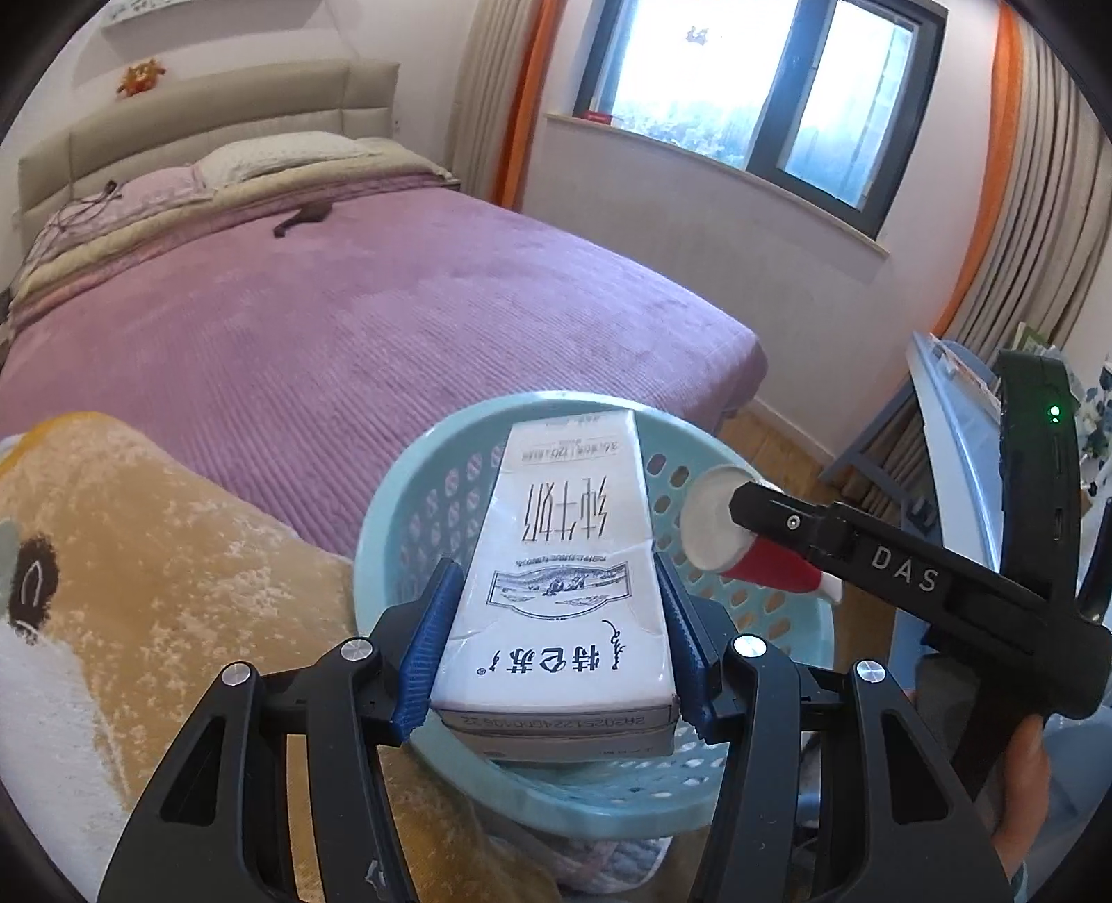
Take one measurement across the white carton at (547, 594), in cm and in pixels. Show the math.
Actual span ≈ 4.8 cm
Edges: (459, 606), (656, 580)
Span in pixels = sqrt((656 - 459)^2 + (606 - 580)^2) = 199 px
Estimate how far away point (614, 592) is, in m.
0.096
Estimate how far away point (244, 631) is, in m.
0.111
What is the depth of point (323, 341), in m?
0.547
